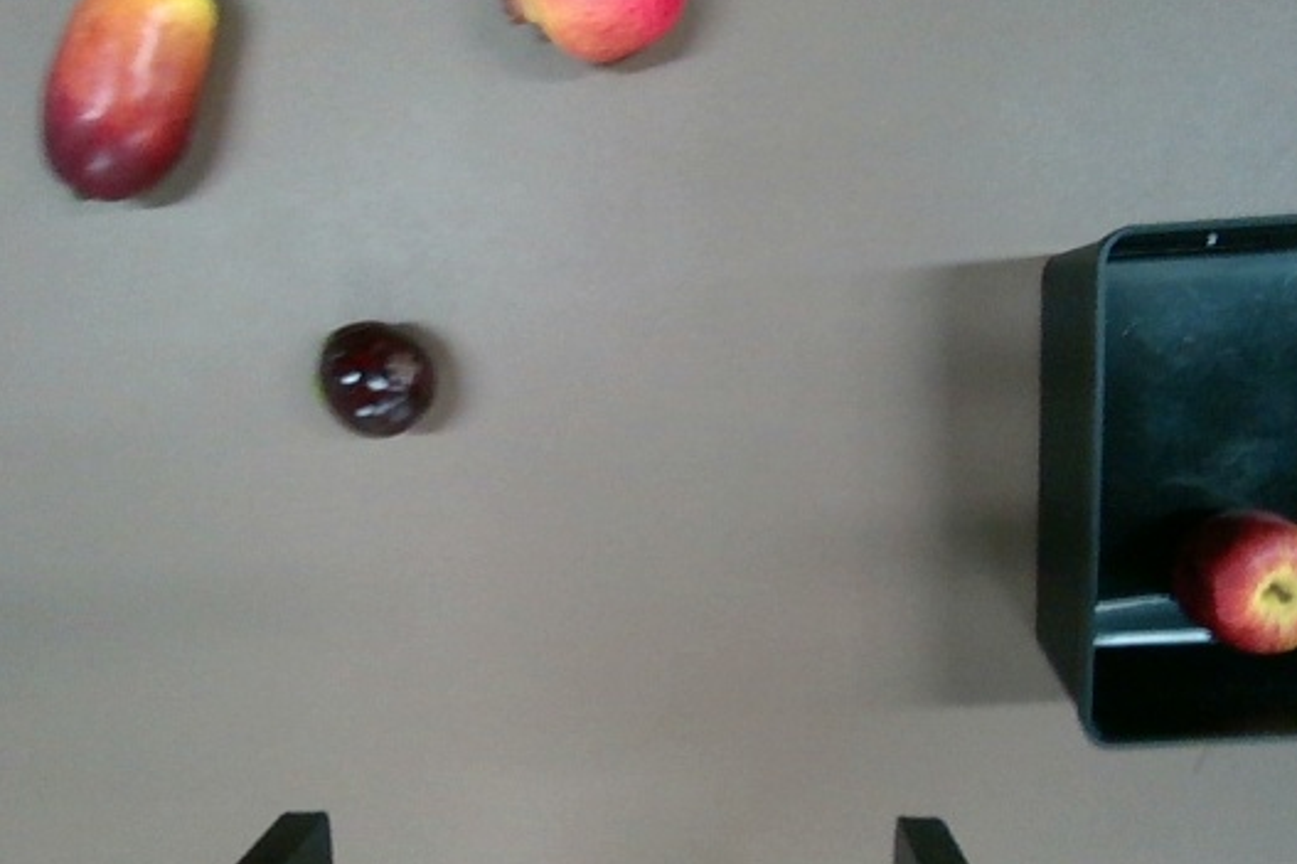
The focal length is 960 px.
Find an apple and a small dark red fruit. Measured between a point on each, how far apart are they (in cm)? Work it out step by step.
Apple: pixel (1258, 582), depth ≈ 46.8 cm
Small dark red fruit: pixel (377, 370), depth ≈ 48.4 cm
Offset in the image plane ≈ 45.2 cm
Depth offset = 48.4 − 46.8 = 1.6 cm
Total distance = √(offset in the image plane² + depth offset²) = √(45.2² + 1.6²) = 45.2 cm
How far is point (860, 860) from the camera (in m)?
0.586
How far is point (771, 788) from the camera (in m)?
0.578
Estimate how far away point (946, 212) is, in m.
0.497
